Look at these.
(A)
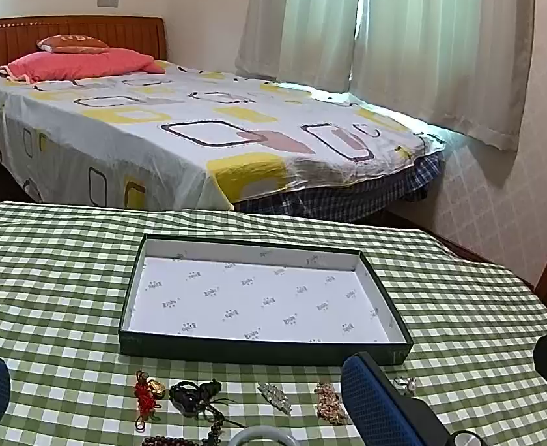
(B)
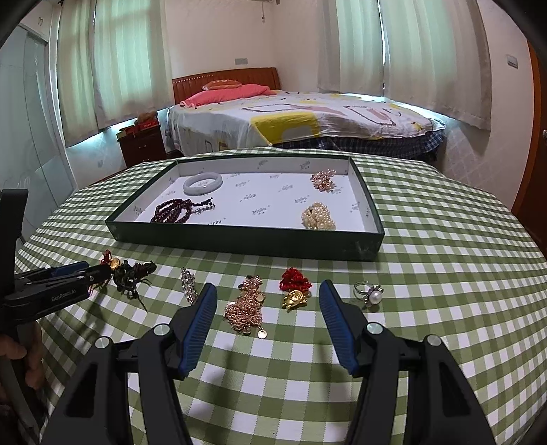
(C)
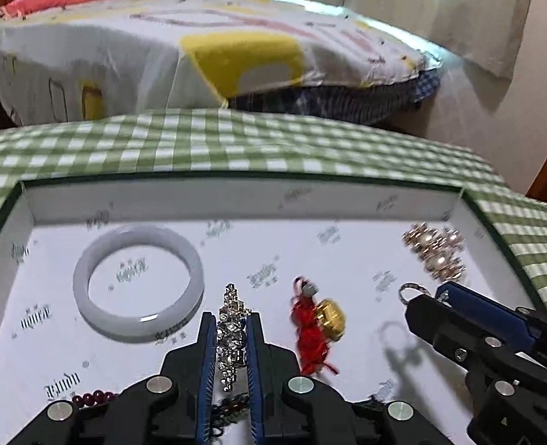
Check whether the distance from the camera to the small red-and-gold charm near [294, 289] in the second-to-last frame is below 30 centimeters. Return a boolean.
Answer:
true
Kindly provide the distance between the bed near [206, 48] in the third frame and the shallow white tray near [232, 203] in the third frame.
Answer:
24.4 centimeters
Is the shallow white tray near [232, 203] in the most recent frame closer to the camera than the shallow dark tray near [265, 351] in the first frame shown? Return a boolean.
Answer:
true
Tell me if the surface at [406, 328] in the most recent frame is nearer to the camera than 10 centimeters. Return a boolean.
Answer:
false
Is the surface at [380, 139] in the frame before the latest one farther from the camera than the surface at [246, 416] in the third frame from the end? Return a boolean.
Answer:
true
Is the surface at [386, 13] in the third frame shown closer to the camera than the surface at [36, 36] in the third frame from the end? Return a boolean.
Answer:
true
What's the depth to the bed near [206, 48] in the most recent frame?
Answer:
33.5 centimeters
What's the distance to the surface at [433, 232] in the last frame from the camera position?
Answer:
21.4 centimeters
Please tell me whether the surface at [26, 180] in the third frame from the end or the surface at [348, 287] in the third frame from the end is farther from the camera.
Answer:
the surface at [26, 180] in the third frame from the end
